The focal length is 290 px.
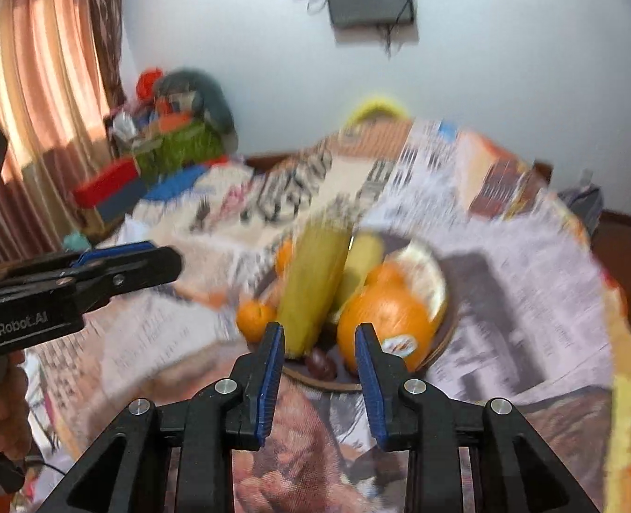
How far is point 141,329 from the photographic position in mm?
263

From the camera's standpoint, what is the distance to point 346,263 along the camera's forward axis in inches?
10.64

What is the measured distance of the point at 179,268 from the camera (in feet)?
0.45

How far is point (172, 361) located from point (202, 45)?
1834mm

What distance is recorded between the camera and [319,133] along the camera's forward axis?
4.981 feet

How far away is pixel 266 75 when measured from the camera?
136.9 centimetres

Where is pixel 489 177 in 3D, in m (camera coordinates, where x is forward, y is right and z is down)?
(0.452, 0.320, -0.148)

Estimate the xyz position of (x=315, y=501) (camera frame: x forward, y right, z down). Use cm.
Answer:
(13.2, 0.0, 15.1)

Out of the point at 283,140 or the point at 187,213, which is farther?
the point at 283,140

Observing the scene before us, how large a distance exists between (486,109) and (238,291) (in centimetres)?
146.5

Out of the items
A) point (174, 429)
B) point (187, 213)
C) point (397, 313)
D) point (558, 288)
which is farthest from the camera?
point (187, 213)

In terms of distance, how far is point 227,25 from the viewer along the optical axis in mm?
1202

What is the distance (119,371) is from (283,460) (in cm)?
19.0

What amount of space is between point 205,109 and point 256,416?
1786 millimetres

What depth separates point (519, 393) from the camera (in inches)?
6.55

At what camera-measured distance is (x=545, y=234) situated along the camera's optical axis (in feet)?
1.01

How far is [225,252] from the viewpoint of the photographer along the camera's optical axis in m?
0.35

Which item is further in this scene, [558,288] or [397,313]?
[558,288]

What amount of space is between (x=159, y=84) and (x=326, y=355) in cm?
190.1

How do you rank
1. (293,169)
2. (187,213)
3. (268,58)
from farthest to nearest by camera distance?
(268,58)
(293,169)
(187,213)

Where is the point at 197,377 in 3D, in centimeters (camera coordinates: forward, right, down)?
(22.1, -10.2, 10.4)

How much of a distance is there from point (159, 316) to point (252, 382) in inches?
9.69

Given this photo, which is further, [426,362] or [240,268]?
[240,268]
